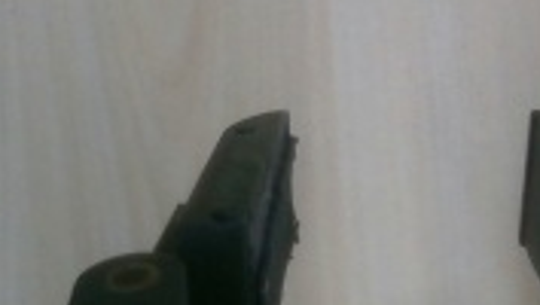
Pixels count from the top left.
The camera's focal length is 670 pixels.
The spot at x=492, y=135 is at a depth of 199 mm.
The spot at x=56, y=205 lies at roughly 195 mm from the camera.
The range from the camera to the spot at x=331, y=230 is 197 mm.
